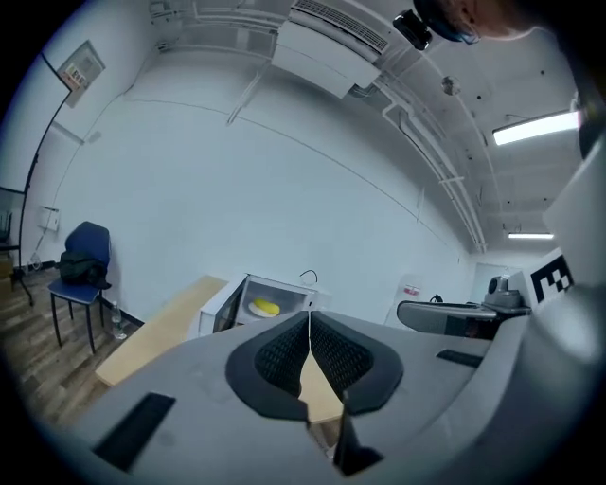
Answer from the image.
Order pixel (351, 119) and the corn at (265, 306) by distance to the camera: which is closest?
the corn at (265, 306)
Depth reading at pixel (194, 309)?
~49.1 cm
What's the 3D distance the corn at (265, 306) to pixel (204, 213)?
~78.1 cm
Work out how far pixel (400, 294) is from the camera's viewpoint.
~155.3 cm
In three-dimensional space, how far apart are pixel (351, 119) and pixel (276, 212)?
~142.9 cm
How far into the scene is pixel (365, 248), counting from the camera?
~137.3 cm
Could you estimate how far pixel (204, 213) is from the camera?
~88.7 cm
Give me the direct distance from pixel (400, 294) to pixel (365, 248).
~85.5 cm
